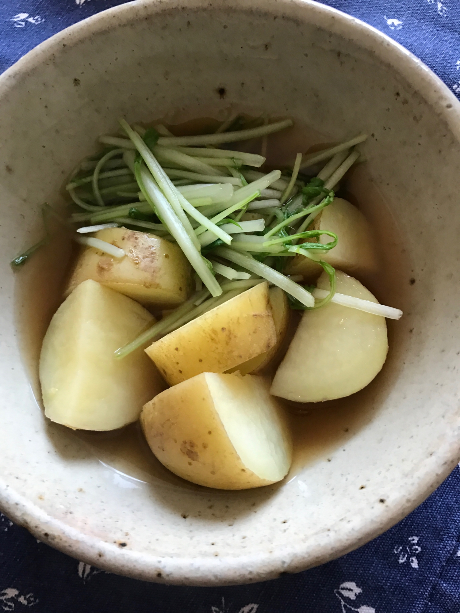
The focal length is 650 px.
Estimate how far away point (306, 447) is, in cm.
20.8
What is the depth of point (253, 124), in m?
0.224
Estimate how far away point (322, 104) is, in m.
0.210
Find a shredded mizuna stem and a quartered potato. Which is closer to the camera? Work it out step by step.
Shredded mizuna stem: pixel (224, 136), depth ≈ 22.0 cm
Quartered potato: pixel (220, 431), depth ≈ 18.3 cm
Depths: 18.3 < 22.0
Closer to the camera: quartered potato
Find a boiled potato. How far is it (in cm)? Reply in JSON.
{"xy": [94, 360], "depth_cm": 20.0}
